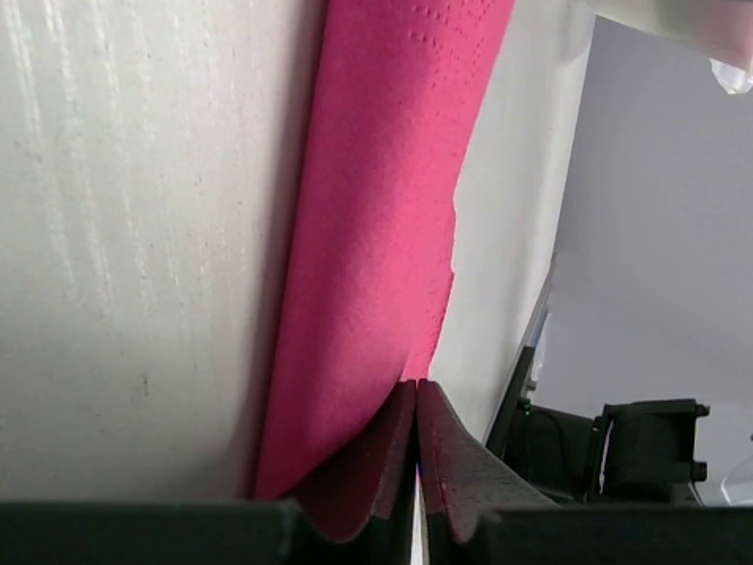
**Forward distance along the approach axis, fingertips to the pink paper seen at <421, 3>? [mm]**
roughly 10 millimetres

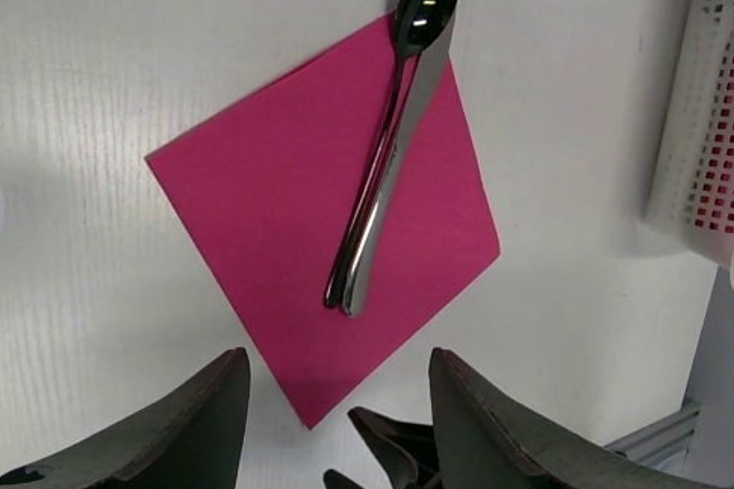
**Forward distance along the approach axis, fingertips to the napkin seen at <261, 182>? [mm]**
roughly 166 millimetres

